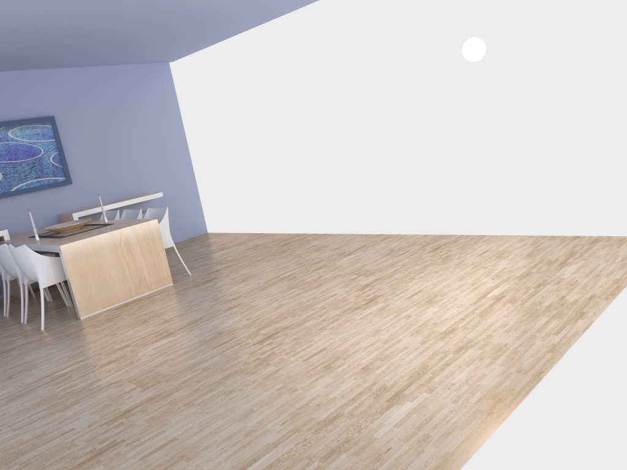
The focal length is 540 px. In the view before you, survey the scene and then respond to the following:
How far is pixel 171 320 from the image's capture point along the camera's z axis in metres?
4.52

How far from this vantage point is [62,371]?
3824 millimetres

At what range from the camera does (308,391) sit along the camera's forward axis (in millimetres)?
2850

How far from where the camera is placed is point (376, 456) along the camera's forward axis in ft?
7.23

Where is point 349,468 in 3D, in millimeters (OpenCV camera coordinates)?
(145, 928, 2158)

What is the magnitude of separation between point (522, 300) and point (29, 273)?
424 centimetres

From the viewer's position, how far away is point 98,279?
5178 mm

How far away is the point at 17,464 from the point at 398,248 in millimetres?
3759

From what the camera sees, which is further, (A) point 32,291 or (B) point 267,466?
(A) point 32,291

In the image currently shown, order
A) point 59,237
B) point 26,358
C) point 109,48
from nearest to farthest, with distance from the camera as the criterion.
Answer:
point 26,358 → point 59,237 → point 109,48

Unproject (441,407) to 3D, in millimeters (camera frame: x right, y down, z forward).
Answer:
(583, 784, 2470)

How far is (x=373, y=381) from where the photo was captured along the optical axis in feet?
9.27

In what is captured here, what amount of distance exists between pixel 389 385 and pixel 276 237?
4.70m

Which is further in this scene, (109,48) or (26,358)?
(109,48)

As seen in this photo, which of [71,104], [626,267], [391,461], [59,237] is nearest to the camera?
[391,461]

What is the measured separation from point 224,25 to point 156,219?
8.33 feet

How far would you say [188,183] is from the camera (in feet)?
28.0

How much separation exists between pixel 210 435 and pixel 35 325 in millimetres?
3356

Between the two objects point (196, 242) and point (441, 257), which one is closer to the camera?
point (441, 257)

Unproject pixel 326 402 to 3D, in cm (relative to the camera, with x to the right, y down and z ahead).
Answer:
(6, 84, 270)

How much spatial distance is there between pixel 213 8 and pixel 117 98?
2820 mm

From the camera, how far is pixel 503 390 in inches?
98.8

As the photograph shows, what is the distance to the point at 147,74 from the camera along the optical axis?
804 centimetres
